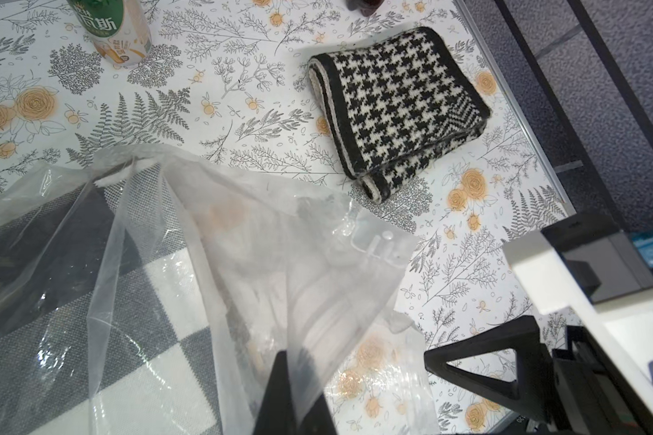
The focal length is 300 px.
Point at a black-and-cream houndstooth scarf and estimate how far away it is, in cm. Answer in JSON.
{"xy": [404, 108], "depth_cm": 39.7}
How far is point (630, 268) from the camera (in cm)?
12.5
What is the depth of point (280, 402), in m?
0.072
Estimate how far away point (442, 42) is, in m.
0.427
